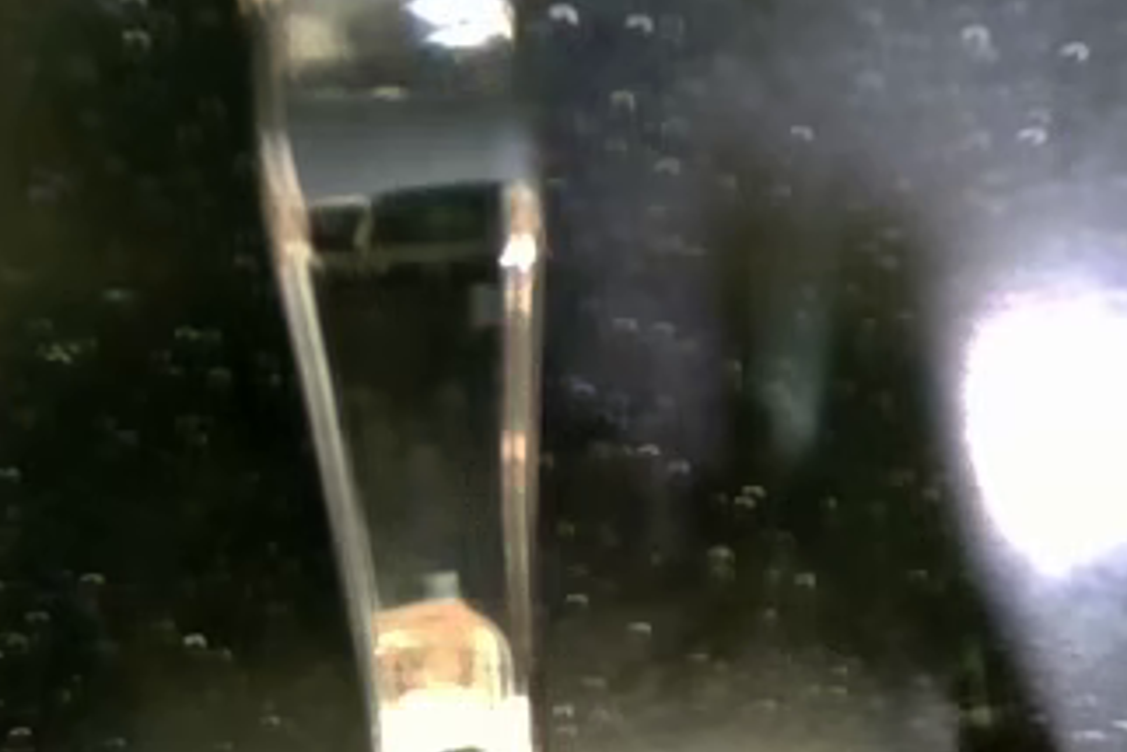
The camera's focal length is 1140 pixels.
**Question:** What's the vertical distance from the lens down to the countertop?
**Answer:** 8.2 centimeters

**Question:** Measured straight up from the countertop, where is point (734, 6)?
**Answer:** 0.0 centimeters

